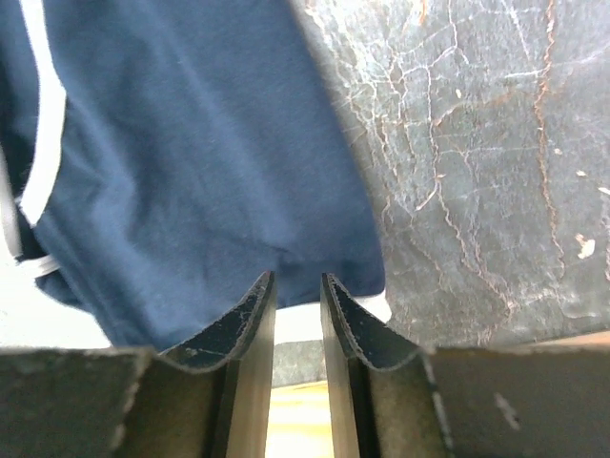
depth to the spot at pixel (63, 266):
0.17 m.
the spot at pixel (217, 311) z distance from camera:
0.16 m.
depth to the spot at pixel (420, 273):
0.16 m.
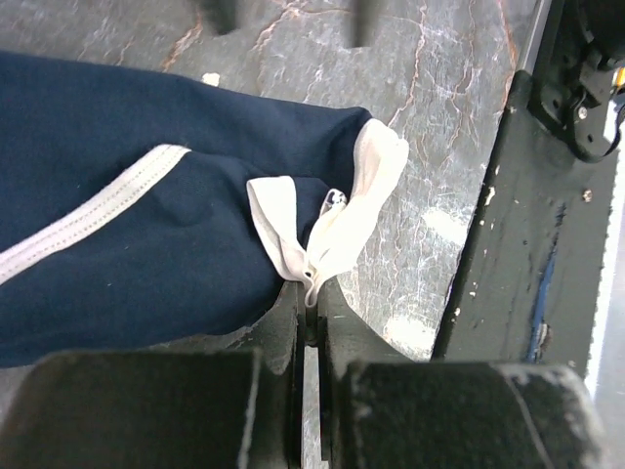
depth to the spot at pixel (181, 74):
0.15 m.
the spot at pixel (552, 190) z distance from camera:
0.24 m.
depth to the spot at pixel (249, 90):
0.16 m.
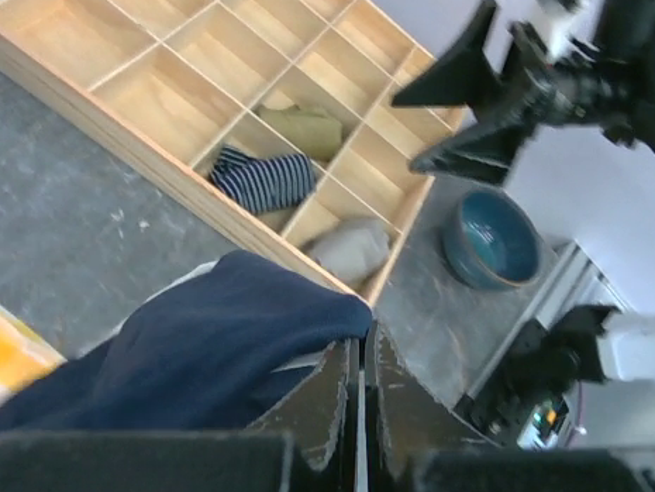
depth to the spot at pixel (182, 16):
0.67 m.
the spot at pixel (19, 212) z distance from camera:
0.49 m.
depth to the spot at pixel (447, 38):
0.83 m.
